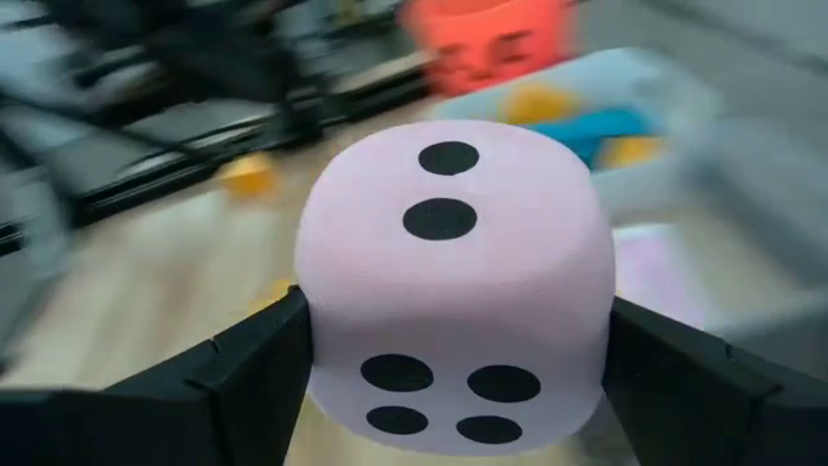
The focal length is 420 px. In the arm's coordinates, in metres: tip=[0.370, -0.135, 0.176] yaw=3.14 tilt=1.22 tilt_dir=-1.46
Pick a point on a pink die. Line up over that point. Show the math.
Pink die: pixel (456, 267)
Spot straight below the gripper: (455, 307)
Offset right in the picture ≈ 0.005 m
Offset up in the picture ≈ -0.011 m, ignoring height (the point only appears above the landing spot because of the viewpoint)
Picture right, in the arm's axes = (cos(yaw), sin(yaw)) = (cos(3.14), sin(3.14)) = (-1.000, 0.002)
Picture up, in the arm's axes = (-sin(yaw), cos(yaw)) = (-0.002, -1.000)
Move = offset right * picture right + offset up * picture up = 0.005 * (-1.000, 0.002) + (-0.011) * (-0.002, -1.000) = (-0.005, 0.011) m
New position = tip + move = (0.370, -0.135) + (-0.005, 0.011) = (0.365, -0.124) m
Distance to move = sqrt((-0.005)^2 + 0.011^2) = 0.012 m
Lined up before the move (within 0.02 m)? 0.012 < 0.02, so yes
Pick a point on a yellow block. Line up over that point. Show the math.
Yellow block: pixel (536, 104)
Spot straight below the gripper: (455, 307)
Offset right in the picture ≈ 0.075 m
Offset up in the picture ≈ 0.304 m
Picture right, in the arm's axes = (cos(yaw), sin(yaw)) = (cos(3.14), sin(3.14)) = (-1.000, 0.002)
Picture up, in the arm's axes = (-sin(yaw), cos(yaw)) = (-0.002, -1.000)
Move = offset right * picture right + offset up * picture up = 0.075 * (-1.000, 0.002) + 0.304 * (-0.002, -1.000) = (-0.076, -0.304) m
New position = tip + move = (0.370, -0.135) + (-0.076, -0.304) = (0.294, -0.439) m
Distance to move = sqrt((-0.076)^2 + (-0.304)^2) = 0.313 m
Lined up before the move (within 0.02 m)? 0.313 >= 0.02, so no
